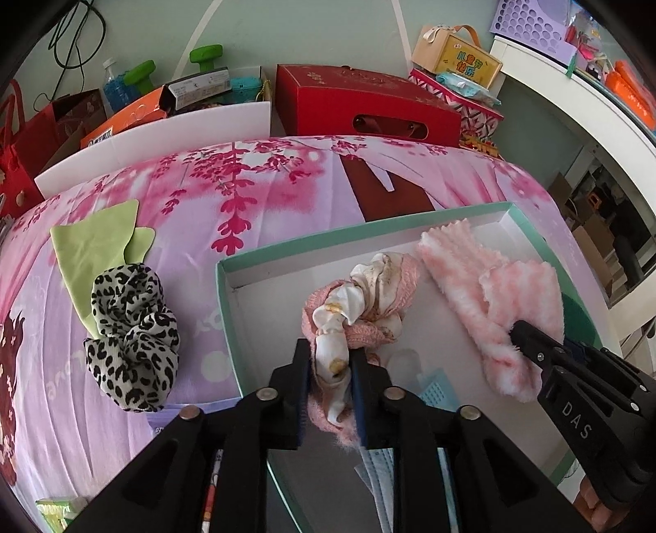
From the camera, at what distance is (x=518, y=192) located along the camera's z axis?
28.8cm

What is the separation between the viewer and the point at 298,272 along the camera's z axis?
166 mm

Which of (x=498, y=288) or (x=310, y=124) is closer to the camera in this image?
(x=498, y=288)

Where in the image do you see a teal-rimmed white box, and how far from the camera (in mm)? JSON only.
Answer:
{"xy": [368, 229], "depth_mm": 163}

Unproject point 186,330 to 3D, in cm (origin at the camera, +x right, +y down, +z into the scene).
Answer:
(-8.6, 3.0, 13.6)

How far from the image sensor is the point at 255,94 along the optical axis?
372 mm

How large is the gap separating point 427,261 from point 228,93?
0.438 m

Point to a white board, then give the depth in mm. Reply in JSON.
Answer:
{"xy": [156, 139], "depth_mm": 226}

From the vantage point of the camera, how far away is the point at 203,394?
0.388ft

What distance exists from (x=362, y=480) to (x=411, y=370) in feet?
0.237

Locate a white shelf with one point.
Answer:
[573, 94]

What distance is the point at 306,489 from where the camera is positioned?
9.8 centimetres

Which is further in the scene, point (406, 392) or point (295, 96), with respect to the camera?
point (295, 96)

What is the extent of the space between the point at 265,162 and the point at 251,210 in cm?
7.3

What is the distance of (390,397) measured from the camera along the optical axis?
0.251ft

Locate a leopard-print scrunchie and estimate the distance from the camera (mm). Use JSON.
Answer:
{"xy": [131, 336], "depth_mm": 100}

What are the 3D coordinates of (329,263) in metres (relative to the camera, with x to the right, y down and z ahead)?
(0.002, -0.013, 0.172)

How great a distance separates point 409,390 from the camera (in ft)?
0.437

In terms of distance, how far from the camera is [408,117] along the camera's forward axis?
1.164 ft

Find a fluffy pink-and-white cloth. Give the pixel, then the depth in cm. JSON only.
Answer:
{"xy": [484, 279], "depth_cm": 14.2}

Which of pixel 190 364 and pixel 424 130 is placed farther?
pixel 424 130

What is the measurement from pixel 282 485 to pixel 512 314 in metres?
0.162

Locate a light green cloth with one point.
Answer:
(94, 246)
